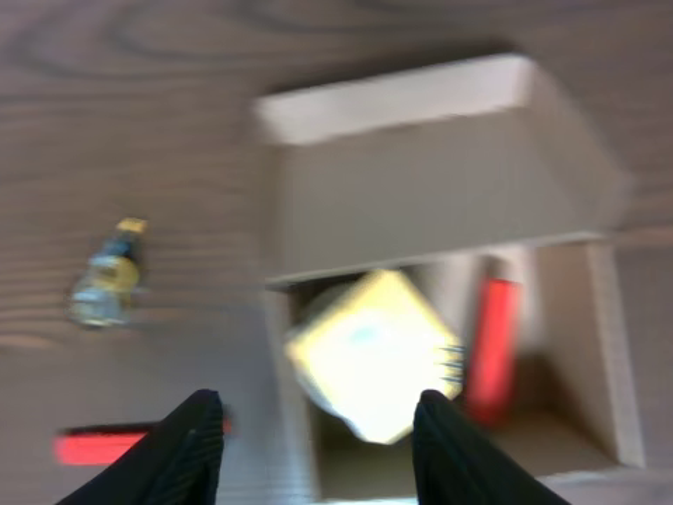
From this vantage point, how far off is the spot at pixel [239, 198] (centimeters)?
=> around 37.2 centimeters
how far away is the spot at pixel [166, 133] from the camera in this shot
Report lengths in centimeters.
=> around 37.4 centimeters
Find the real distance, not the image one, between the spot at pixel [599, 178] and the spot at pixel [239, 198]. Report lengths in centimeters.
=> around 25.3 centimeters
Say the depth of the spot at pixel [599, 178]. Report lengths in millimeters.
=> around 266 millimeters
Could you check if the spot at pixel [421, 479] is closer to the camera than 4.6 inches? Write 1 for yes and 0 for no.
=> 1
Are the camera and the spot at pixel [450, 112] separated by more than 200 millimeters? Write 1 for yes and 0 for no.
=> 1
